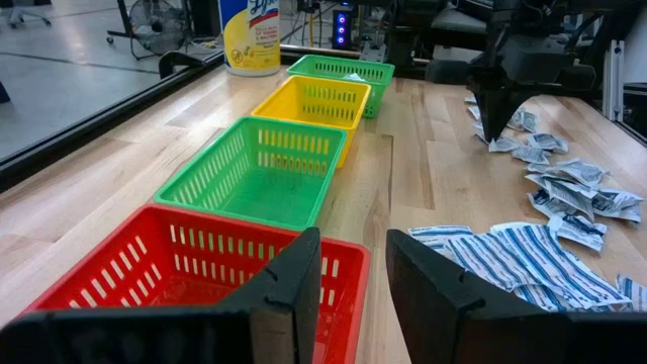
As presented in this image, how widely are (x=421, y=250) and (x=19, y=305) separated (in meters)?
0.297

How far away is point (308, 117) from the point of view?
0.488 metres

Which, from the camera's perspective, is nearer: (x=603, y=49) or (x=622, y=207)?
(x=622, y=207)

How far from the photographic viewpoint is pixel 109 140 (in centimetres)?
42.9

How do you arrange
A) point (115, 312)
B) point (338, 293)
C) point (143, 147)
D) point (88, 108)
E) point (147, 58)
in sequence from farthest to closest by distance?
1. point (147, 58)
2. point (88, 108)
3. point (143, 147)
4. point (338, 293)
5. point (115, 312)

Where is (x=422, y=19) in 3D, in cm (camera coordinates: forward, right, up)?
(62.9, 18.5, 32.1)

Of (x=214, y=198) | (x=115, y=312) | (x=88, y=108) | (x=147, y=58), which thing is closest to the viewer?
(x=115, y=312)

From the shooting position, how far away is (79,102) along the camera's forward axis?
82.53 inches

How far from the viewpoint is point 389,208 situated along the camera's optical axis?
0.345 meters

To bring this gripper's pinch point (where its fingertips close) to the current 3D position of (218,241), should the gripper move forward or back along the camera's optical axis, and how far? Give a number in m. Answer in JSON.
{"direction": "forward", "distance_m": 0.122}

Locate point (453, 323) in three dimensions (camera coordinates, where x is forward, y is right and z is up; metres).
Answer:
(0.063, 0.025, -0.027)

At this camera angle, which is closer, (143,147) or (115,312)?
(115,312)

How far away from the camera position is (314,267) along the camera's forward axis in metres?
0.083

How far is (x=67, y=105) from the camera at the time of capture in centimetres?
204.9

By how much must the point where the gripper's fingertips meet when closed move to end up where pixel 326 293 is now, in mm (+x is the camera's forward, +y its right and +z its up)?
(122, -10, -57)

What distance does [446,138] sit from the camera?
18.86 inches

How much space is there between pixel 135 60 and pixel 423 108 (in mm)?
2996

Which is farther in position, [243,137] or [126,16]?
[126,16]

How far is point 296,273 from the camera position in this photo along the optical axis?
73 millimetres

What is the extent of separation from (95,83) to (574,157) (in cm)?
285.5

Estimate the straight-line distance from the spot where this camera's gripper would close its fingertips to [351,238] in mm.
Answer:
202

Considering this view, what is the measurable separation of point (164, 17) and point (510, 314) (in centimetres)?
352.1

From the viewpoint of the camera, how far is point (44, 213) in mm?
312

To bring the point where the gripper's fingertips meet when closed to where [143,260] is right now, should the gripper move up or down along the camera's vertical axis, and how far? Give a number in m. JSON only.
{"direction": "down", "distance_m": 0.034}

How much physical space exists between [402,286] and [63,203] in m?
0.371

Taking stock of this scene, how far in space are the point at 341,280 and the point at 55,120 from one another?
2349mm

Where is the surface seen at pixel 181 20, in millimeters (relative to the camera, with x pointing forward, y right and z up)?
(2851, -1273, 1449)
